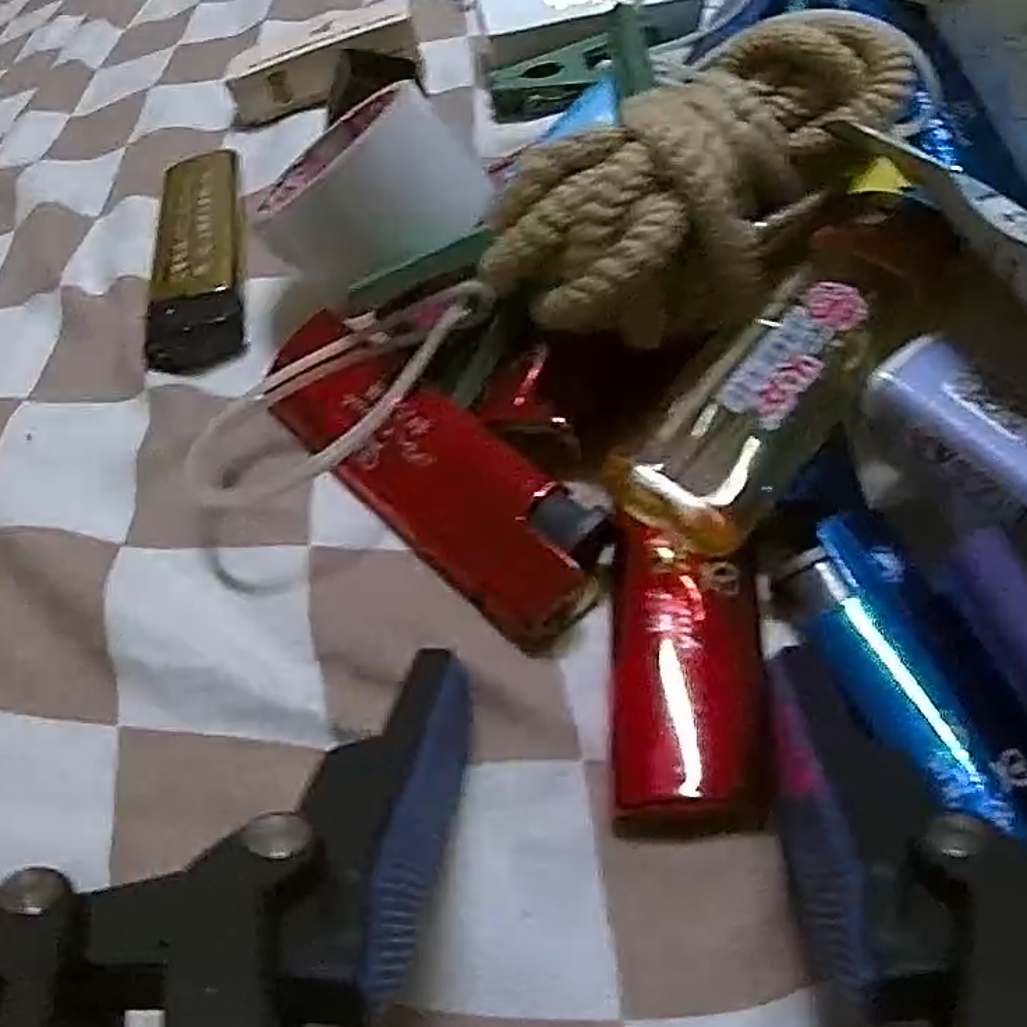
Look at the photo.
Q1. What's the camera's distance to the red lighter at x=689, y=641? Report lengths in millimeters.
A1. 116 millimeters.

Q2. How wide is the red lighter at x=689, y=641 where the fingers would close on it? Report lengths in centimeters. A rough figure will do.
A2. 2 centimeters.

